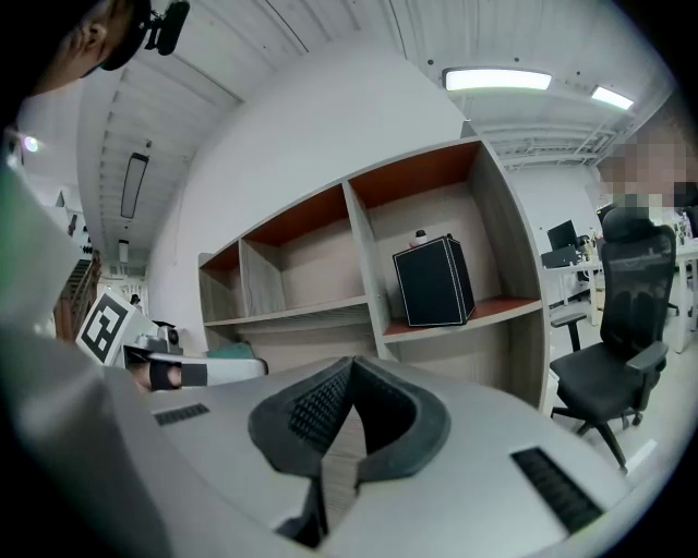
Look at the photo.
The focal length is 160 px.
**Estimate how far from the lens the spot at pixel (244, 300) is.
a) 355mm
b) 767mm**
a)

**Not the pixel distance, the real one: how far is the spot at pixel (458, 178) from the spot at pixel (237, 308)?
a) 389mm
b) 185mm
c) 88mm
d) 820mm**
d)

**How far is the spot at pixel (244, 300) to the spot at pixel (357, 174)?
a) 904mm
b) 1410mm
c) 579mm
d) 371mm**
d)

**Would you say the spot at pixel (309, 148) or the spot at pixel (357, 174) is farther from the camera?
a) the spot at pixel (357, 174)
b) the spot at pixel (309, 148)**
b)

